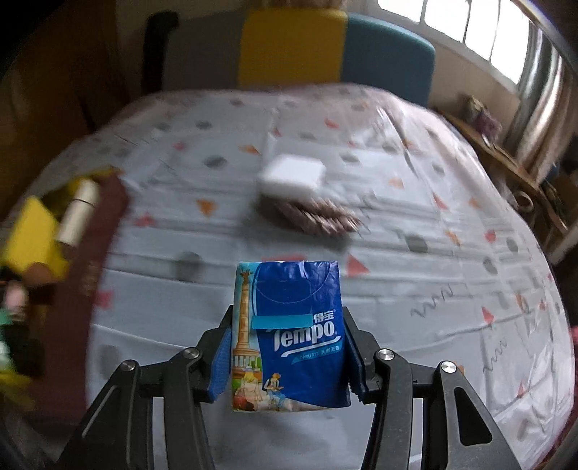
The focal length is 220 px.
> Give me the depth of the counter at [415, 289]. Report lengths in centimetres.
Close to 19 cm.
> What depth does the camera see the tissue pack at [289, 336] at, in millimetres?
It's roughly 90 mm from the lens.
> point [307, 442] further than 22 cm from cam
No.
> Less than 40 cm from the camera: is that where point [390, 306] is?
Yes.
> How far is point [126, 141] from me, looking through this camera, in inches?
That's 14 in.
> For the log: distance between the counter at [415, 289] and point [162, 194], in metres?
I'd say 0.31 m.
